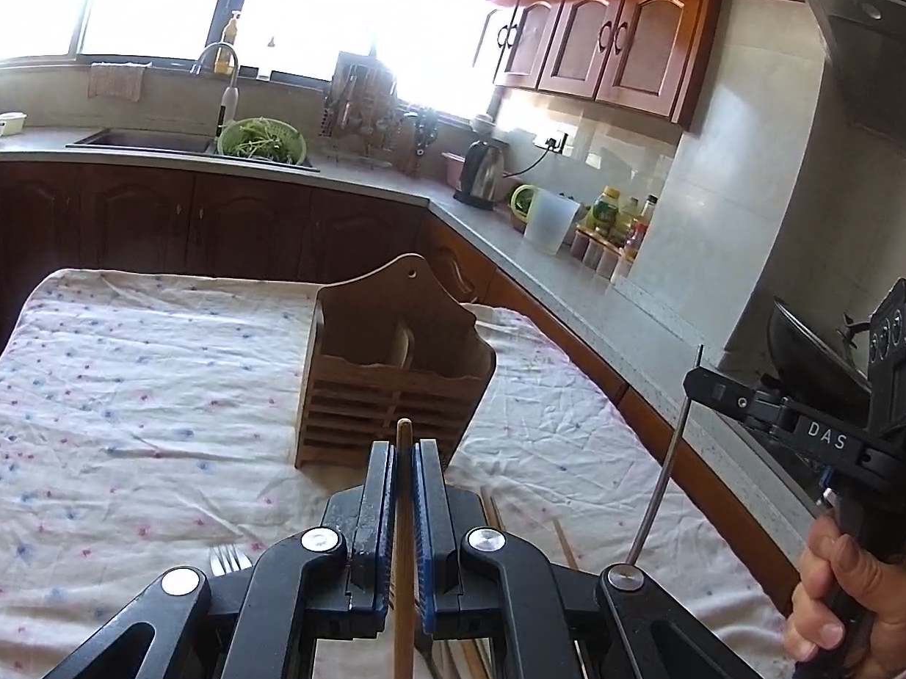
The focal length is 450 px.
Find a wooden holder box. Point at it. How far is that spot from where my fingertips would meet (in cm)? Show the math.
Where the fingertips would meet: pixel (397, 456), depth ≈ 13.1 cm
Wooden holder box: pixel (377, 351), depth ≈ 39.6 cm
Forward = object depth - fingertip depth = 39.6 - 13.1 = 26.5 cm
Right of the fingertips ≈ -1.8 cm
Down from the fingertips ≈ -2.3 cm
Straight-line distance = sqrt(forward^2 + right^2 + down^2) = sqrt(26.5^2 + (-1.8)^2 + (-2.3)^2) = 26.7 cm
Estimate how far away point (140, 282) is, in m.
0.541
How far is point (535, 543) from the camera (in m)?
0.372
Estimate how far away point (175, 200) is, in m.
1.144
